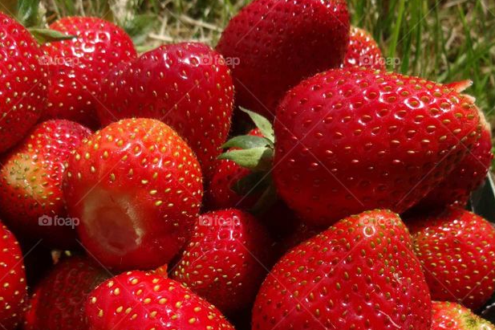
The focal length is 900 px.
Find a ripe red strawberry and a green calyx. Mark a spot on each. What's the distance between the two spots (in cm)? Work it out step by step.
Ripe red strawberry: pixel (367, 141), depth ≈ 17.3 cm
Green calyx: pixel (253, 162), depth ≈ 19.2 cm
Gap across the image ≈ 2.1 cm
Depth gap = 19.2 - 17.3 = 1.9 cm
Distance = sqrt(gap across the image^2 + depth gap^2) = sqrt(2.1^2 + 1.9^2) = 2.8 cm
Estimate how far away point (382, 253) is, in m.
0.171
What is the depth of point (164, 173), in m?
0.175
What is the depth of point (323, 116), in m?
0.176
